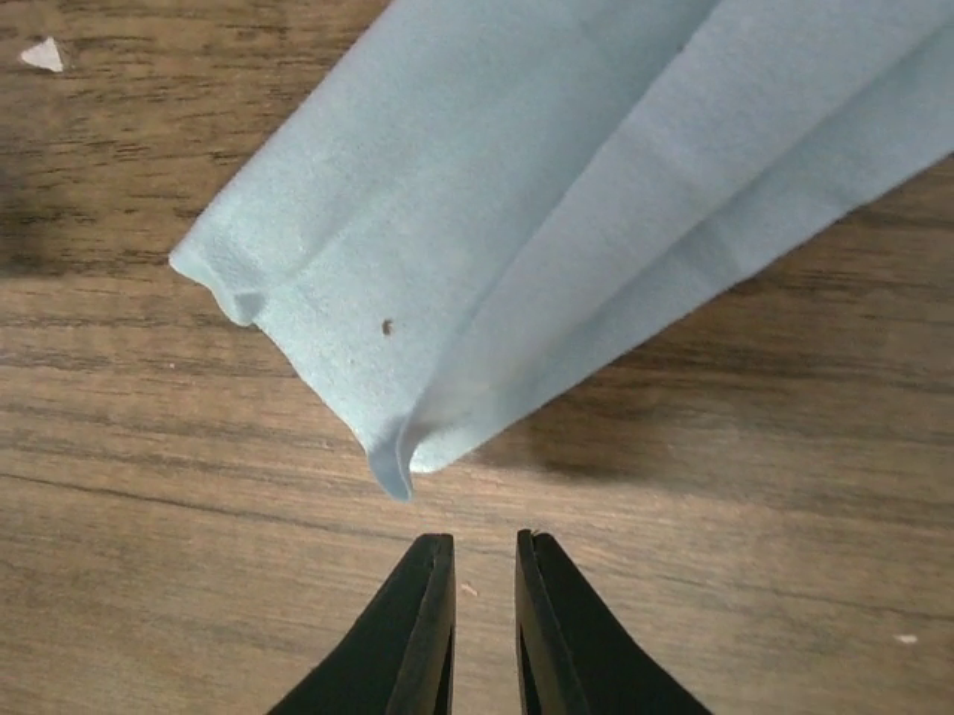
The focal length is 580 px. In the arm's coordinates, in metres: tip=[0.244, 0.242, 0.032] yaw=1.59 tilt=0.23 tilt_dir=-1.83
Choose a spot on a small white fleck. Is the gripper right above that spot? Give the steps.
Small white fleck: at (40, 55)
Where the gripper would land: (506, 496)
Error right in the picture ≈ -0.080 m
Error up in the picture ≈ 0.080 m
Picture right, in the arm's axes = (cos(yaw), sin(yaw)) = (cos(1.59), sin(1.59)) = (-0.019, 1.000)
Picture up, in the arm's axes = (-sin(yaw), cos(yaw)) = (-1.000, -0.019)
Move = error right × picture right + error up × picture up = -0.080 × (-0.019, 1.000) + 0.080 × (-1.000, -0.019) = (-0.078, -0.082) m
Goal = tip + move = (0.244, 0.242) + (-0.078, -0.082) = (0.166, 0.160) m
Distance to move = √((-0.078)² + (-0.082)²) = 0.113 m
Lined up (within 0.02 m)? 0.113 ≥ 0.02, so no
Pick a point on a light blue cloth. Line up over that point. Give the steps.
Light blue cloth: at (515, 186)
Where the gripper would land: (506, 496)
Error right in the picture ≈ 0.001 m
Error up in the picture ≈ 0.058 m
Picture right, in the arm's axes = (cos(yaw), sin(yaw)) = (cos(1.59), sin(1.59)) = (-0.019, 1.000)
Picture up, in the arm's axes = (-sin(yaw), cos(yaw)) = (-1.000, -0.019)
Move = error right × picture right + error up × picture up = 0.001 × (-0.019, 1.000) + 0.058 × (-1.000, -0.019) = (-0.058, 0.000) m
Goal = tip + move = (0.244, 0.242) + (-0.058, 0.000) = (0.186, 0.242) m
Distance to move = √((-0.058)² + 0.000²) = 0.058 m
Lined up already (within 0.02 m)? 0.058 ≥ 0.02, so no
